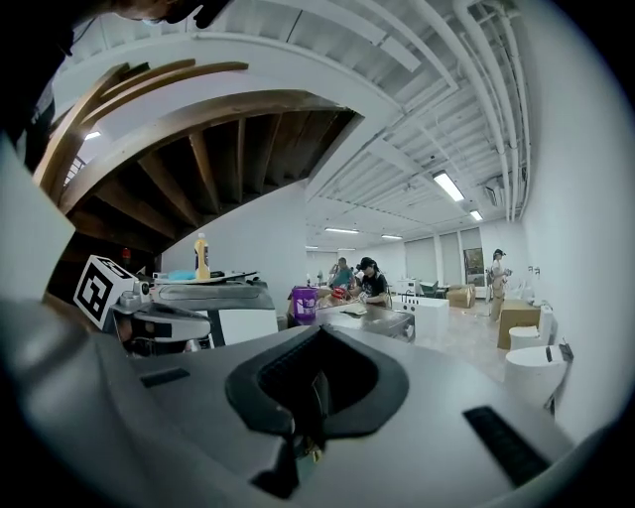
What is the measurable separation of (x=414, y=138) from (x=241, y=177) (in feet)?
6.604

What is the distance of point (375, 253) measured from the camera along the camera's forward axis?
5.627m

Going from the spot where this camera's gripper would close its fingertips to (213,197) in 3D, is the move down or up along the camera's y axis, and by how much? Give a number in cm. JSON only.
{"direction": "up", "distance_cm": 56.6}

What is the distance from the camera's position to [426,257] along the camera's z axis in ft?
15.569

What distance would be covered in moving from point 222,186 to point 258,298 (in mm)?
1278

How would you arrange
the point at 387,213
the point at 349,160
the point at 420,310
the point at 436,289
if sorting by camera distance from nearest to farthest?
the point at 349,160 → the point at 420,310 → the point at 387,213 → the point at 436,289

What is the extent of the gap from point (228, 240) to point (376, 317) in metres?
1.682

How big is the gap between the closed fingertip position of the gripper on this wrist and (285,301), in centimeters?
195.2

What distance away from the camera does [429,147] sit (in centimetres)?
148.1

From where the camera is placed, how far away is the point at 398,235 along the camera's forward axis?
16.215 feet

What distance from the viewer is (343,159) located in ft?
5.101

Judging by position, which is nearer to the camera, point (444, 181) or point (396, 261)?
point (444, 181)

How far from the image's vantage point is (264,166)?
4.041 feet

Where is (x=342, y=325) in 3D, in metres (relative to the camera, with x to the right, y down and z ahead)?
(0.109, 0.366, 0.706)

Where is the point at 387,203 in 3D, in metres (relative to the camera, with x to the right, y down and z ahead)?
(1.576, -1.172, 3.309)

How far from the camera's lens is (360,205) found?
3.309m

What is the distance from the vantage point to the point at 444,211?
342.7 cm

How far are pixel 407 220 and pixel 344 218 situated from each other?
6.721ft

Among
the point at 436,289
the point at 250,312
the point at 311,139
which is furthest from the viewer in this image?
the point at 436,289

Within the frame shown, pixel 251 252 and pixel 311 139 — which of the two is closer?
pixel 311 139

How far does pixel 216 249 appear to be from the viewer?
150.7 centimetres

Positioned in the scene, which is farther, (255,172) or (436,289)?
(436,289)

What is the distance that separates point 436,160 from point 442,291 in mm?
4511

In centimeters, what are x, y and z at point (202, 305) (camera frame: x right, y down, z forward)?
(-38.7, 17.1, 40.3)

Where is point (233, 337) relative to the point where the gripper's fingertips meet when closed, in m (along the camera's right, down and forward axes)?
(-0.298, 0.243, 0.332)

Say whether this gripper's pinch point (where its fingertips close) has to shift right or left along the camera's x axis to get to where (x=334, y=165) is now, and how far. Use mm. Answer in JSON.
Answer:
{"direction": "right", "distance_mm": 173}

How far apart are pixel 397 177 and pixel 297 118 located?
2.020m
